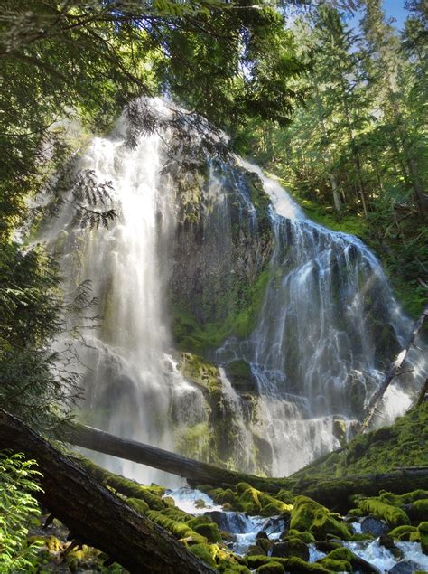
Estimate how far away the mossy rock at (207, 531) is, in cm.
457.0
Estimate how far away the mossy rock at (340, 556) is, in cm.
399.8
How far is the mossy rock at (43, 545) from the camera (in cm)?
368.9
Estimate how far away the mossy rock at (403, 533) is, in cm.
456.2
